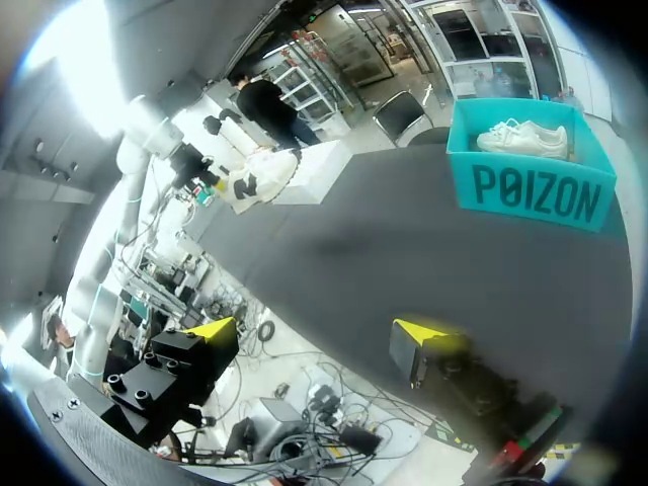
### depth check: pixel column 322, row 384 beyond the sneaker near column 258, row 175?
yes

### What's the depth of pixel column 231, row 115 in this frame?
about 13.4 ft

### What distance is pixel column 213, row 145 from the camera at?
about 13.3 ft

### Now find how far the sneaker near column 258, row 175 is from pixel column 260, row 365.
about 5.1 ft

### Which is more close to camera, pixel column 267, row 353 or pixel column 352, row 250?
pixel column 352, row 250

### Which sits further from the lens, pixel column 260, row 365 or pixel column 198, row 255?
pixel column 198, row 255

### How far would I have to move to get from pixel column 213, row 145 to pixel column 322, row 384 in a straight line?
about 16.2 ft

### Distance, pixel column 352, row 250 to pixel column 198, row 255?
about 13.6 ft

